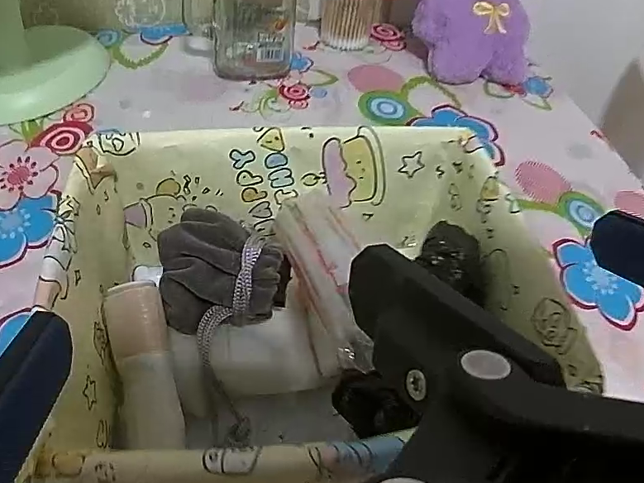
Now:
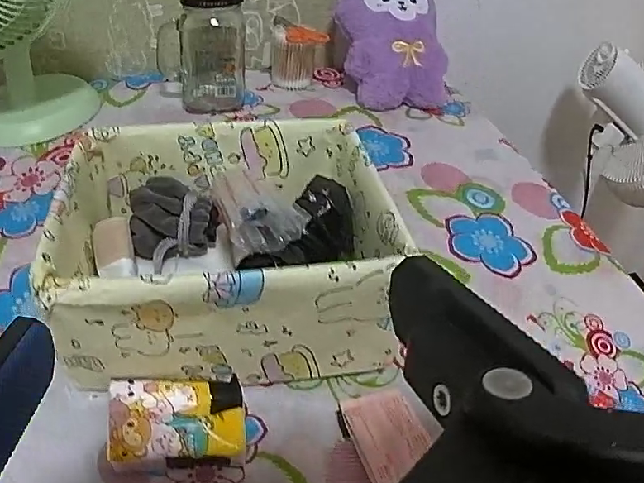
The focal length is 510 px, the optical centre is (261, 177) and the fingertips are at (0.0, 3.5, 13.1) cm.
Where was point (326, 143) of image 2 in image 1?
[438, 160]
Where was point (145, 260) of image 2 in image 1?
[184, 336]
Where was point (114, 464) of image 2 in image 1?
out of view
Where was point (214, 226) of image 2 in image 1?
[284, 284]
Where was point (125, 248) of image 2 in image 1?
[156, 336]
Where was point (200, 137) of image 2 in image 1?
[263, 151]
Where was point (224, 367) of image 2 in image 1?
out of view
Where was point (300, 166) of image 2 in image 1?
[400, 190]
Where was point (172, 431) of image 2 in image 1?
out of view
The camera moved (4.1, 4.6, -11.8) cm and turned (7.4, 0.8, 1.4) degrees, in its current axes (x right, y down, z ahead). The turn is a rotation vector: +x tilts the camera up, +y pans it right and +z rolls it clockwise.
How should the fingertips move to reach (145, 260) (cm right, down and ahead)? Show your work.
In image 1: (184, 336)
Lens distortion: small
With the camera's turn undone = (184, 336) rotated by (-7.4, -0.8, -1.4) degrees = (178, 414)
Disparity in y = 414 - 260 = 154 px
Pixels from centre = 414 - 177 = 237 px
Depth = (focal length * move down - pixels from centre * move ahead) / disparity = (510 * 4.6 - 237 * (-11.8)) / 154 = (2346 - (-2796.6)) / 154 = 5142.6 / 154 = 33.4 cm
Right of the camera: about -7.8 cm
Down from the camera: about 5.6 cm
From the fingertips = (right, down, depth) - fingertips = (-7.8, 5.6, 33.4) - (0.0, 3.5, 13.1) = (-7.8, 2.1, 20.3) cm
If I closed now, would that point be between the fingertips? no
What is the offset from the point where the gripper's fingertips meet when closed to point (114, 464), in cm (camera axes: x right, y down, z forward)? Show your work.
In image 1: out of view, so can't triangulate
Depth: about 22.4 cm
Right of the camera: about -7.6 cm
Down from the camera: about 14.7 cm
From the fingertips = (right, down, depth) - fingertips = (-7.6, 14.7, 22.4) - (0.0, 3.5, 13.1) = (-7.6, 11.2, 9.3) cm
If I closed now, would that point be between the fingertips? no
